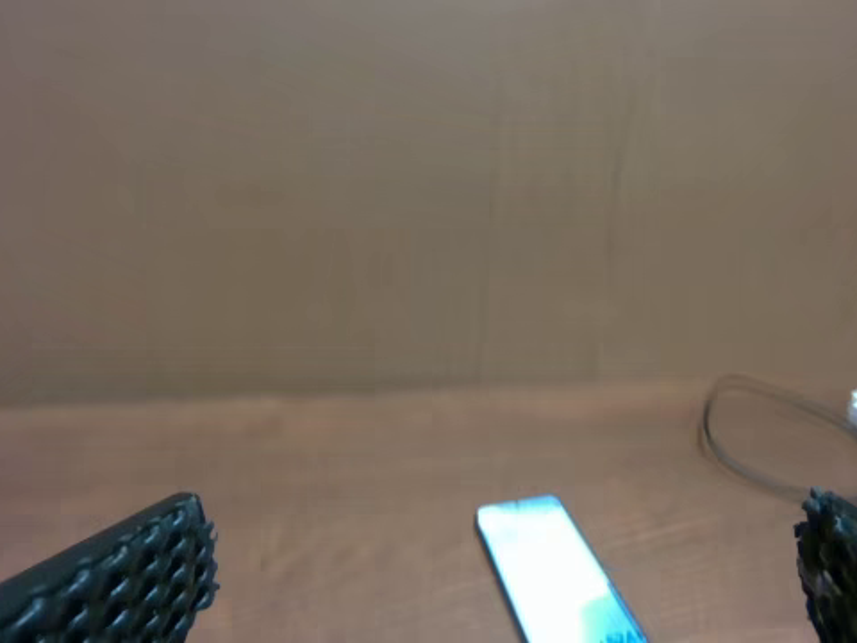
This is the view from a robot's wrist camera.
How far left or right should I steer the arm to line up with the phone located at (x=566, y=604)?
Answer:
My estimate is 5.2 centimetres right.
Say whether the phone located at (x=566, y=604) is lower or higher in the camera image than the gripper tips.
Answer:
The phone located at (x=566, y=604) is lower in the camera image.
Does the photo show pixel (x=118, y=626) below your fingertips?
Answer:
Yes.
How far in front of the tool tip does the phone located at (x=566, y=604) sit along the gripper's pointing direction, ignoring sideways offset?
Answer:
That'd be 19.9 centimetres.
